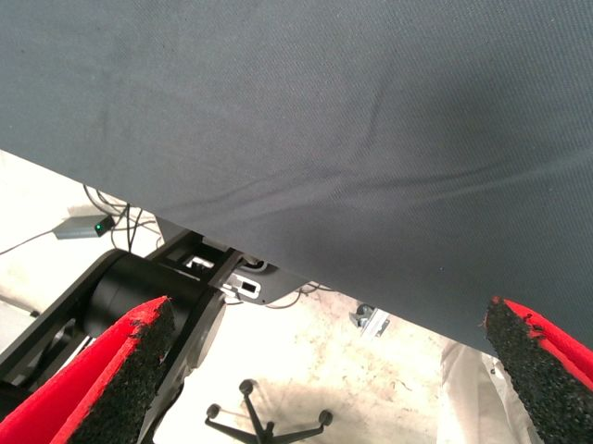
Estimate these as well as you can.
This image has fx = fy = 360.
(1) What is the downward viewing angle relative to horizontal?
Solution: 58 degrees
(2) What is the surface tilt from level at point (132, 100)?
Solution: 0 degrees
